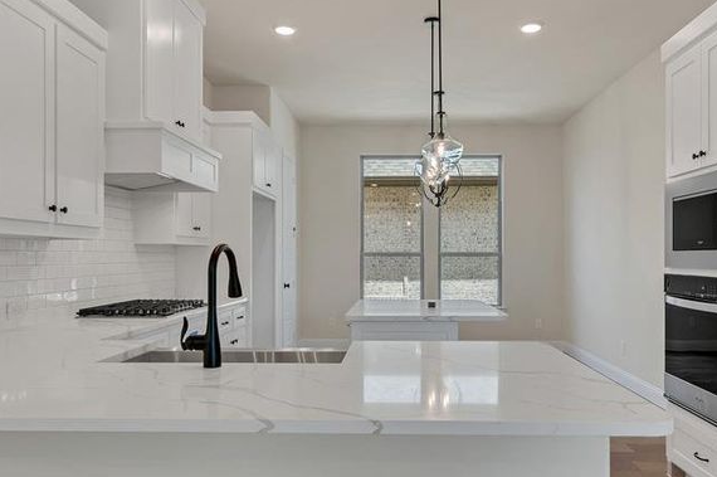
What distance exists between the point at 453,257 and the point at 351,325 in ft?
13.0

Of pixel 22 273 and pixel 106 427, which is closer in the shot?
pixel 106 427

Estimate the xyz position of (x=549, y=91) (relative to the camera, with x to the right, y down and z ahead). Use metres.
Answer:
(1.91, -1.46, 5.78)

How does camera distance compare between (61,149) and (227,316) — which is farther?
(227,316)

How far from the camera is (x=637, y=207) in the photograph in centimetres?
502

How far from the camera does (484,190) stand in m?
7.37

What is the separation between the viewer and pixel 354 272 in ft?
24.0

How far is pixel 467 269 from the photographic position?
7.31 meters

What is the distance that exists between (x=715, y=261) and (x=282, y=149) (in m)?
4.22

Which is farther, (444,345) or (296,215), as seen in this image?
(296,215)

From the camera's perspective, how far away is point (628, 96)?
5180mm

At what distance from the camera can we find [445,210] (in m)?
7.36

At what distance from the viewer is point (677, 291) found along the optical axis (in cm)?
300

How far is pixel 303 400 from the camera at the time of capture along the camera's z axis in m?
1.31

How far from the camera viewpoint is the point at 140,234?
3.91m

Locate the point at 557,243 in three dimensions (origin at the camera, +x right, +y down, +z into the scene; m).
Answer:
(2.52, 0.07, 7.25)

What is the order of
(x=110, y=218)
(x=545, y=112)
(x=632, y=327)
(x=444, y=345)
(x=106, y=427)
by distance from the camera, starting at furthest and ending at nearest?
1. (x=545, y=112)
2. (x=632, y=327)
3. (x=110, y=218)
4. (x=444, y=345)
5. (x=106, y=427)

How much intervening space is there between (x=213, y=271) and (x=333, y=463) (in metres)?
0.61

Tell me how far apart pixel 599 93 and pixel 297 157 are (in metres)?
3.49

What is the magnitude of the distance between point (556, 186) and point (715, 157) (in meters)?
4.62

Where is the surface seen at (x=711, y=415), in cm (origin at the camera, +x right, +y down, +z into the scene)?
(168, 84, 268)

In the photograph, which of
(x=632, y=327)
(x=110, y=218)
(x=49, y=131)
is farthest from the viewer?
(x=632, y=327)

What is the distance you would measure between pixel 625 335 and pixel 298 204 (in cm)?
402
